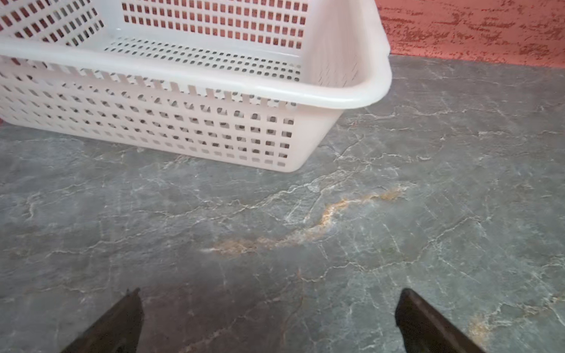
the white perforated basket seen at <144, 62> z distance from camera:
12.3 cm.
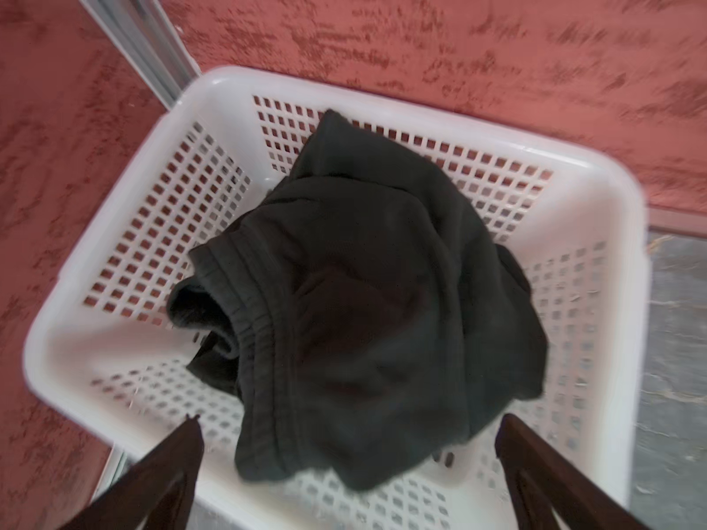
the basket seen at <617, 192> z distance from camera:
19.0 cm.
